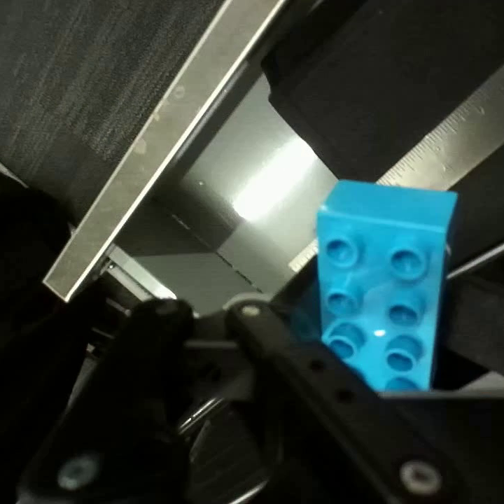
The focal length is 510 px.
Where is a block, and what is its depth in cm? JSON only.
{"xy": [383, 294], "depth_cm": 13.2}
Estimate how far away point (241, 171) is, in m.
0.30
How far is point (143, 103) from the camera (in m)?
1.25
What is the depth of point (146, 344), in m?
0.10
